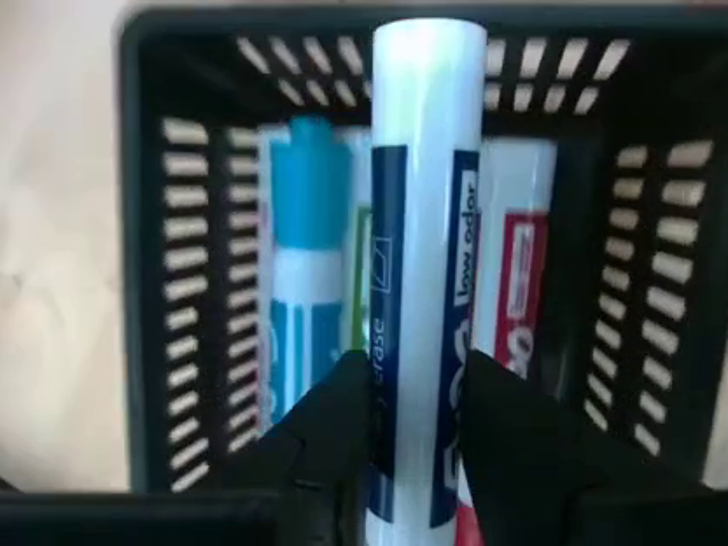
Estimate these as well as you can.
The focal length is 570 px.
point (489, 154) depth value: 0.13 m
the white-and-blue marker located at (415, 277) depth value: 0.09 m
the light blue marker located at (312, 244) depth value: 0.13 m
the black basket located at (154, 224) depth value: 0.12 m
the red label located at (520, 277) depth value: 0.13 m
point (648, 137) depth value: 0.12 m
